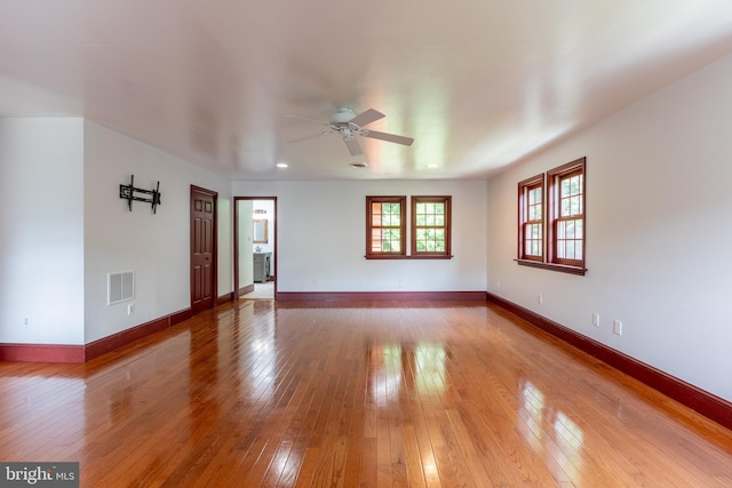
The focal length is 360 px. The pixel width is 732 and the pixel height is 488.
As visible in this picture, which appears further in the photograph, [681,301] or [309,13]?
[681,301]

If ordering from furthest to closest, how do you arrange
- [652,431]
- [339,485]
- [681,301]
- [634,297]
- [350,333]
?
[350,333]
[634,297]
[681,301]
[652,431]
[339,485]

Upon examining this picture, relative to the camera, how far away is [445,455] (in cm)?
203

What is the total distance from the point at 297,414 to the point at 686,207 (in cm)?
320

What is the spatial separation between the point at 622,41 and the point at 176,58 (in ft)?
9.17

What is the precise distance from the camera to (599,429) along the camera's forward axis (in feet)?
7.57

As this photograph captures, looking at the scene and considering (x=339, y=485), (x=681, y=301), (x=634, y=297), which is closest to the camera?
(x=339, y=485)

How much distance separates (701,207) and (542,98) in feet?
4.59

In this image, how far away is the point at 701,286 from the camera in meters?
2.56

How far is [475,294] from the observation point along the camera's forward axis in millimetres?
7301

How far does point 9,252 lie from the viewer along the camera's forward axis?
3564 millimetres

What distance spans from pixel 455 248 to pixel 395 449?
18.3 ft

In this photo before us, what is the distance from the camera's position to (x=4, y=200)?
3.55 metres

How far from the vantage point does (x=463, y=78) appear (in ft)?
8.73

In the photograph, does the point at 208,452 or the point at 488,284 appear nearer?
the point at 208,452

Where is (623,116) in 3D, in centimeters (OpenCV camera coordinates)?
(238, -118, 334)

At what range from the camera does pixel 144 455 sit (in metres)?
2.02

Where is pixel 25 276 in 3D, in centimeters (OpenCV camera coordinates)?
(-336, 32, 356)

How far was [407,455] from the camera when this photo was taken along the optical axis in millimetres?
2023

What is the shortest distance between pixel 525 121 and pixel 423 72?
1.59m

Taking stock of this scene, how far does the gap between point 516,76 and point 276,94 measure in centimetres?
185

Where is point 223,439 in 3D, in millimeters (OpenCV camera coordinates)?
(-860, 1182, 2182)

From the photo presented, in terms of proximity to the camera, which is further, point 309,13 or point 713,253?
point 713,253
